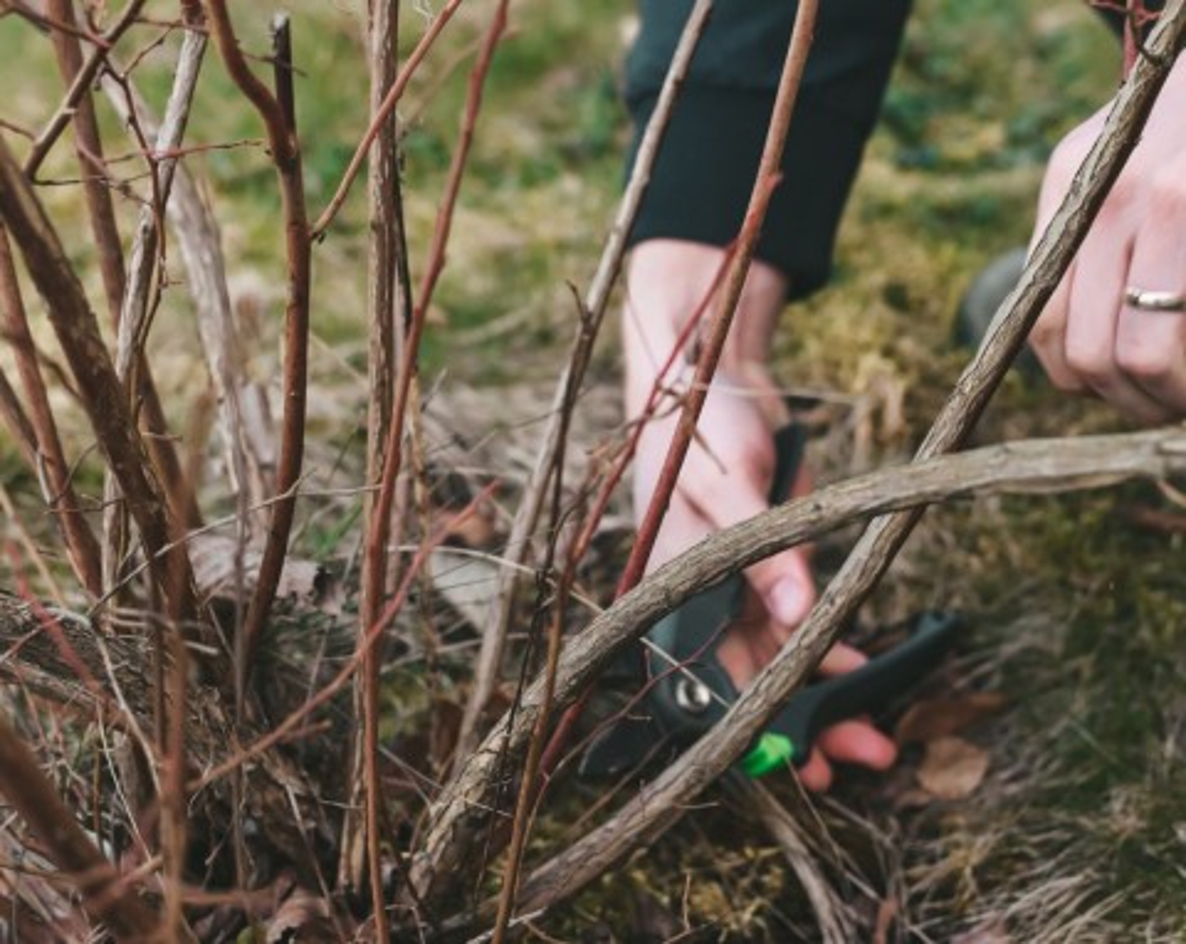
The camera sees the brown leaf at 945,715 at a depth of 35.9in.
